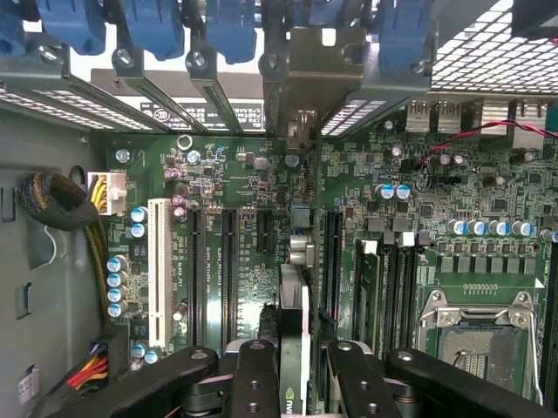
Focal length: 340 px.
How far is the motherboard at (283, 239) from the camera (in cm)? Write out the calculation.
True size ≈ 27.5 cm
Edges: (108, 219), (550, 270)
Size in the image = √((550 - 108)² + (270 - 219)²) = 445 px
Distance from the camera = focal length × true size / size in the image = 340 × 27.5 / 445 = 21.0 cm
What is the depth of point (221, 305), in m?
0.210
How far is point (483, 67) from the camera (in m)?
0.134
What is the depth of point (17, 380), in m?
0.146
